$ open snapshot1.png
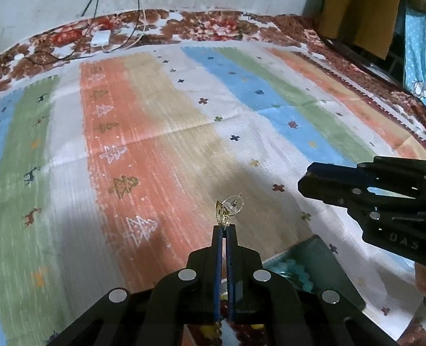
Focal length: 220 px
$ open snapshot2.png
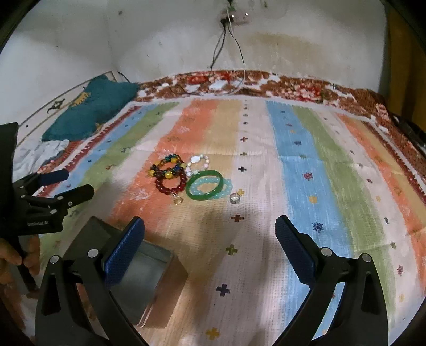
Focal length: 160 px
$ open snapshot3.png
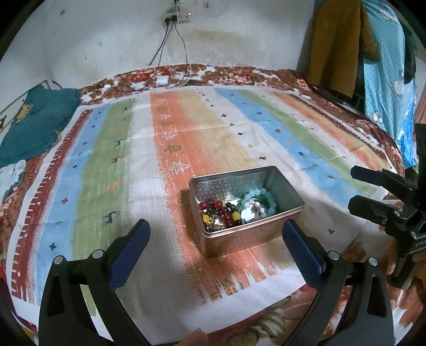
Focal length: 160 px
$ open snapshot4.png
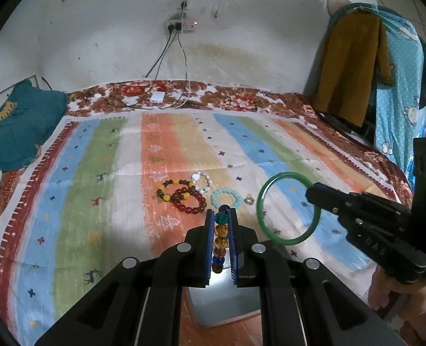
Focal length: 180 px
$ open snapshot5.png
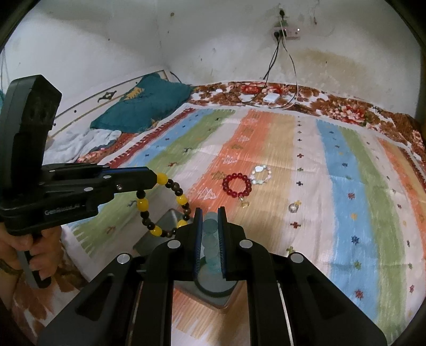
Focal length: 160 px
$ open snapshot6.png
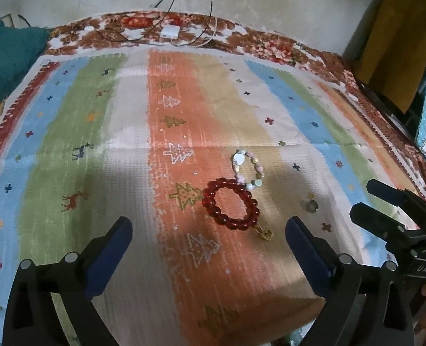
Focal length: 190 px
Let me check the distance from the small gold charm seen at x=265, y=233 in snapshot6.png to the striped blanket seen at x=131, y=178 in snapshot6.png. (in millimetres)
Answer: 179 mm
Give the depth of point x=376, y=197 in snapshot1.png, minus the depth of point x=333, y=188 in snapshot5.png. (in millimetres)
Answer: -191 mm
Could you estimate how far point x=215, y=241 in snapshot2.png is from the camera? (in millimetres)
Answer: 218 mm
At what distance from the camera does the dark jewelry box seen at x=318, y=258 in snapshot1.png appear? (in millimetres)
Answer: 182 mm
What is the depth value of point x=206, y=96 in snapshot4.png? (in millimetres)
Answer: 924 mm
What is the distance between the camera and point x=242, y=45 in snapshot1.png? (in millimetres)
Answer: 745 mm
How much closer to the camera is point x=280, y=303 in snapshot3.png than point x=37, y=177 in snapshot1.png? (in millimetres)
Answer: 105 mm
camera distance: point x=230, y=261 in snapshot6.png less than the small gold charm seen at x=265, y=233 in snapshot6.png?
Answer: Yes
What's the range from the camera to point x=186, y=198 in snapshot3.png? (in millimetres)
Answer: 275 mm
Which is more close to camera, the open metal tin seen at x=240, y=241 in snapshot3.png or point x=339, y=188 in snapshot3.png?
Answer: The open metal tin seen at x=240, y=241 in snapshot3.png
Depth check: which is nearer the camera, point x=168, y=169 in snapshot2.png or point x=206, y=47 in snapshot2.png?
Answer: Point x=168, y=169 in snapshot2.png
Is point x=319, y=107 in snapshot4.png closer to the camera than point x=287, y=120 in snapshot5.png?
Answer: No
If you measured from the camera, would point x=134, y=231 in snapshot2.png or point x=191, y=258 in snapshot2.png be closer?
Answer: Point x=134, y=231 in snapshot2.png
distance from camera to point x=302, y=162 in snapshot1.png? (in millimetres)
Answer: 343 mm
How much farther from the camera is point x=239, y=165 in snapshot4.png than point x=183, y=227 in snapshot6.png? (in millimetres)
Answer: 281 mm
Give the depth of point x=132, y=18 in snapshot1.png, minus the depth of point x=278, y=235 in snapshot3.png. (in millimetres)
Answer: 480 mm
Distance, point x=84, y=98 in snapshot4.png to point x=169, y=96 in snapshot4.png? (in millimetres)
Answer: 496 mm
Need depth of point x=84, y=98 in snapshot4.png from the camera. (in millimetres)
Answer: 696 mm
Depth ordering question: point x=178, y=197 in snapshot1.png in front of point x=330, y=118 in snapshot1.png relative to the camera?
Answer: Yes
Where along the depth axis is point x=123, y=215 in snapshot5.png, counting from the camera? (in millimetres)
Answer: 311 mm
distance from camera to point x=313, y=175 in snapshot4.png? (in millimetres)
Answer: 509 mm
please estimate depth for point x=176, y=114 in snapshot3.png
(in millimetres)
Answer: 512 mm
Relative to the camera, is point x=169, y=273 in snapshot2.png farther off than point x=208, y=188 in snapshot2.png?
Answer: No
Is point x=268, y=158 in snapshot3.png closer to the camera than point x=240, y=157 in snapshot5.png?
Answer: Yes
